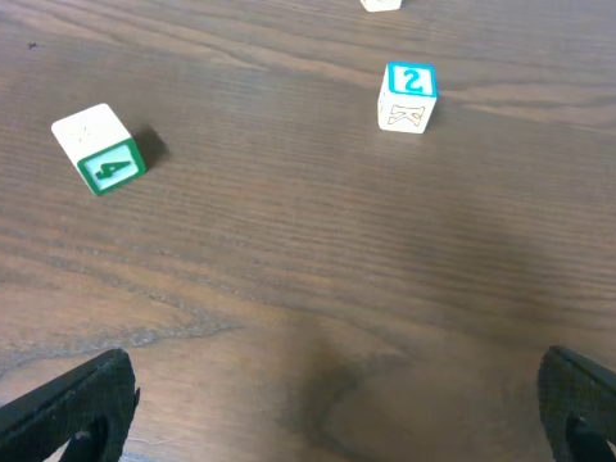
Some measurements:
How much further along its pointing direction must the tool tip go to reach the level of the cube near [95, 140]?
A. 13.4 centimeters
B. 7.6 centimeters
A
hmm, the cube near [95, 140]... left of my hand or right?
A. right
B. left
B
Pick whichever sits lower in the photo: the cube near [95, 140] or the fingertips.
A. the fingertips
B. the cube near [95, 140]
A
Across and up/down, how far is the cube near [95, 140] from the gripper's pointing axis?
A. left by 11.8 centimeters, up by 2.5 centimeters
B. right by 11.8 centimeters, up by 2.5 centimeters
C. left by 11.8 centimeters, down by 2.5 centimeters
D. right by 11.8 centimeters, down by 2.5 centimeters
A
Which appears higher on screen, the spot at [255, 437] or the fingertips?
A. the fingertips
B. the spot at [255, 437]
A
